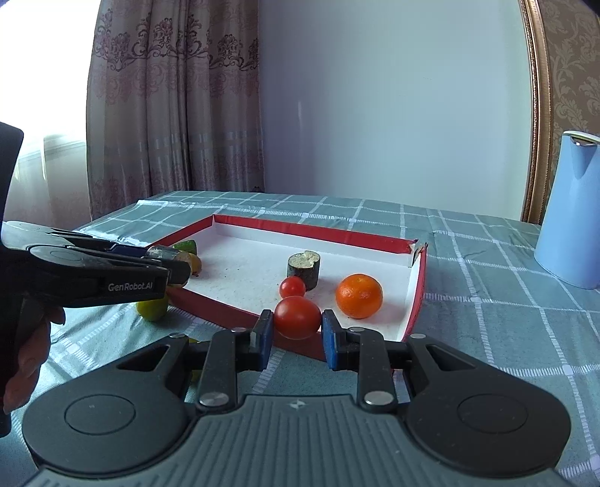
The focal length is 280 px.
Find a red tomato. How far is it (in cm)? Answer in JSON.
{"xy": [296, 318], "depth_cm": 13.8}
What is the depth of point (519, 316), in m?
0.229
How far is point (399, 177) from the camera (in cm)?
106.4
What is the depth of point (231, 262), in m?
0.357
